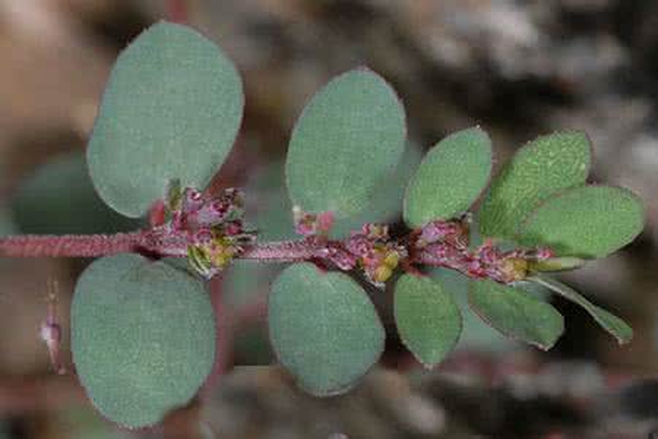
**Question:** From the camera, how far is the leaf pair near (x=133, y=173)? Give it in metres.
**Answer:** 0.062 m.

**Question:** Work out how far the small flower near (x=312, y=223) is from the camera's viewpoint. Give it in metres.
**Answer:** 0.061 m.

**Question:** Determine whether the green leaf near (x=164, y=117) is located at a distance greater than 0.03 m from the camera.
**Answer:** Yes.

